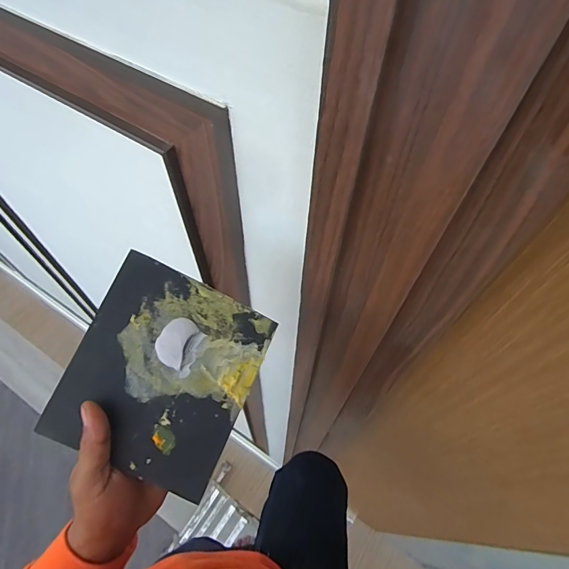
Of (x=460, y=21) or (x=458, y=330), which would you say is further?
(x=458, y=330)

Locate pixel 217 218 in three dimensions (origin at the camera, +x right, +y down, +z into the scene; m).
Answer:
(-0.087, -0.086, 0.518)

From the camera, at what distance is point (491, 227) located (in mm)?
280

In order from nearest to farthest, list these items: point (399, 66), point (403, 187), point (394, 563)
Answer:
point (399, 66) < point (403, 187) < point (394, 563)

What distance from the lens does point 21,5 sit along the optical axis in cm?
65.8

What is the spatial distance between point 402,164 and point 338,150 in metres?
0.04

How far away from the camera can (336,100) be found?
0.773 feet

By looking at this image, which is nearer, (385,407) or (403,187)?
(403,187)

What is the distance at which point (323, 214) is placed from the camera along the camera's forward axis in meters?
0.32

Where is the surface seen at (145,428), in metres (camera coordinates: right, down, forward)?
(-0.119, 0.124, 0.342)

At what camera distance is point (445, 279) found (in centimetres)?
34.5

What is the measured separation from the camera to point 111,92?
45.0cm

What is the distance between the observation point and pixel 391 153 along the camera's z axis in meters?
0.26

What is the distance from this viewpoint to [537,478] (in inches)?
25.40

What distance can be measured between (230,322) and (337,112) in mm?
204

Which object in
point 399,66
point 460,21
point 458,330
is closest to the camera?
point 460,21

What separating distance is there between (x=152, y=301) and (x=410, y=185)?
0.24 meters

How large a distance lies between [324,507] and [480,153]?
68.7cm

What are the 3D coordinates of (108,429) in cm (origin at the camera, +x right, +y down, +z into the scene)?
(-14.5, 11.9, 32.7)

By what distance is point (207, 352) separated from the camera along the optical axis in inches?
14.13

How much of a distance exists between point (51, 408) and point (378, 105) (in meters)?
0.34

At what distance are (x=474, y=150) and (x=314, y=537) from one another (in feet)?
2.15

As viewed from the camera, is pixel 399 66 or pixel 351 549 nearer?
pixel 399 66
